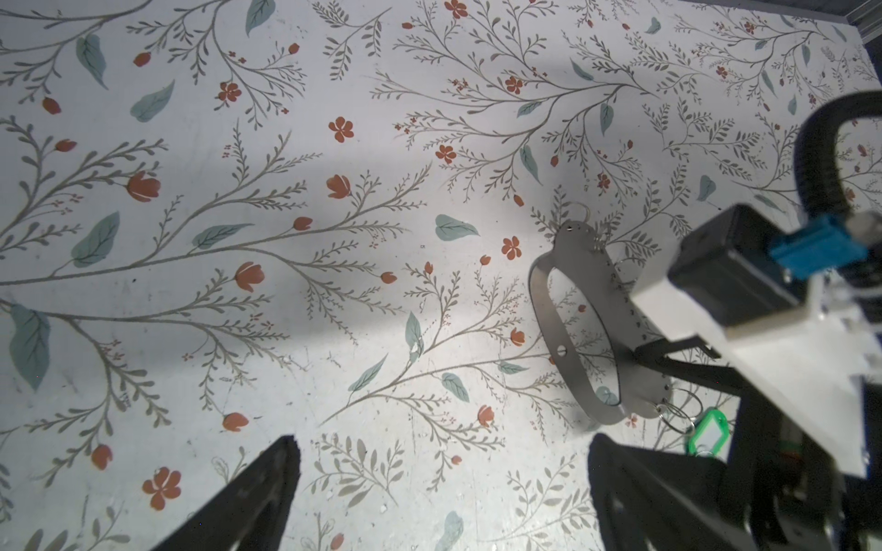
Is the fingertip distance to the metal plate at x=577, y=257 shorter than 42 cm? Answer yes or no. Yes.
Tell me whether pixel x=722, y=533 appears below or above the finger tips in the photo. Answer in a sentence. Pixel x=722, y=533 appears below the finger tips in the photo.
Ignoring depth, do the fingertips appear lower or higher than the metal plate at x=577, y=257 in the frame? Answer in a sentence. The fingertips are lower in the frame.
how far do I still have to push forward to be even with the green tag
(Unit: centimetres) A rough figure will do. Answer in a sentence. I'd say 10 cm.
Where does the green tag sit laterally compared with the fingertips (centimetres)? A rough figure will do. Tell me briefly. Around 21 cm right.
